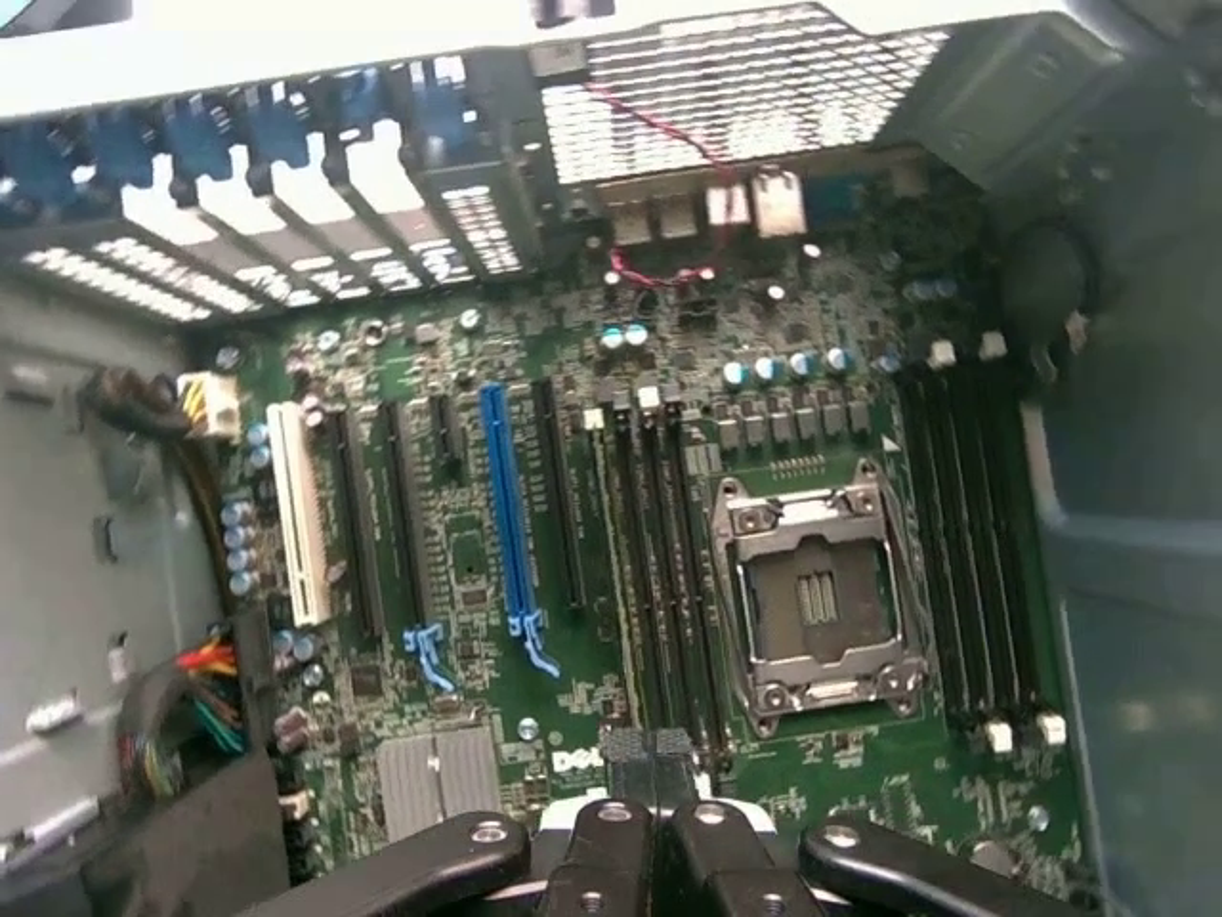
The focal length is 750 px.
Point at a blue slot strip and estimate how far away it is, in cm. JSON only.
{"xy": [493, 405], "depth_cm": 29.6}
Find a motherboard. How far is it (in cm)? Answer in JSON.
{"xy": [711, 497], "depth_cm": 30.2}
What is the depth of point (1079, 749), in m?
0.291
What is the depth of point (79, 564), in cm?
23.2
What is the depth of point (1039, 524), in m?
0.299
